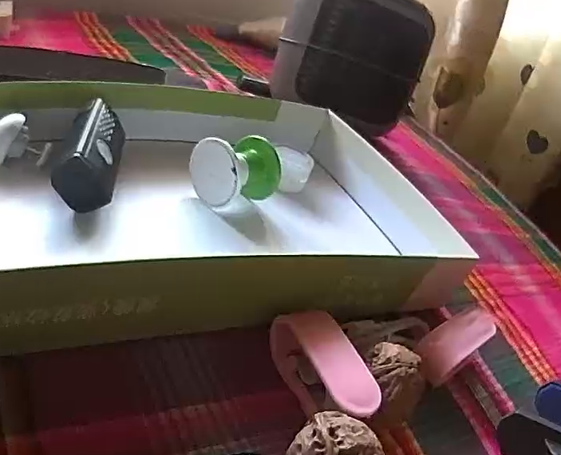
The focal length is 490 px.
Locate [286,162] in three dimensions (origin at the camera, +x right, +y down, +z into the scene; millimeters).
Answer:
(4, -36, 270)

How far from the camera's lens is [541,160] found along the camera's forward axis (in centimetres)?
92.1

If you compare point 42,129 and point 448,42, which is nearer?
point 42,129

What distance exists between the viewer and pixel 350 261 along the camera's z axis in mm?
178

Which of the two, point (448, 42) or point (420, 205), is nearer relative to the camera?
point (420, 205)

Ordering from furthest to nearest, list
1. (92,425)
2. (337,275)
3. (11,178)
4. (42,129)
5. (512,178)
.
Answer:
(512,178) → (42,129) → (11,178) → (337,275) → (92,425)

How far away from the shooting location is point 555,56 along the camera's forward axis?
31.86 inches

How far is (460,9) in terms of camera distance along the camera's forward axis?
0.54 metres

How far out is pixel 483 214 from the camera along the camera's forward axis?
1.324 ft

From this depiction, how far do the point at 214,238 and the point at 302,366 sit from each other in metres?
0.08

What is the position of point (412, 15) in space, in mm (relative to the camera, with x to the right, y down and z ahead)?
(109, -176, 364)

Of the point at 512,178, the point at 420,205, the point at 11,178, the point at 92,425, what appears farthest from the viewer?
the point at 512,178

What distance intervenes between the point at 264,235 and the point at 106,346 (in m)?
0.10

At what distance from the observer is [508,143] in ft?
3.06

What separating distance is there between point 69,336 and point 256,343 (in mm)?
69

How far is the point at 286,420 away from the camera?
15.3 centimetres

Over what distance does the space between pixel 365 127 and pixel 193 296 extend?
0.30m

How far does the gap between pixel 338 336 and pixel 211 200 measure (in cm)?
10.1

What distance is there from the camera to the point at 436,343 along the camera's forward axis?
0.622 ft

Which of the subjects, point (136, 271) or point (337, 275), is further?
point (337, 275)

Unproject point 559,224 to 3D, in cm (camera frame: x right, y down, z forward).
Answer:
(63.3, -4.8, 99.6)

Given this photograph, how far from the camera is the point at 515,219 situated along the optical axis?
43.9 centimetres

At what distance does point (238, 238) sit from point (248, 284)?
2.63 inches
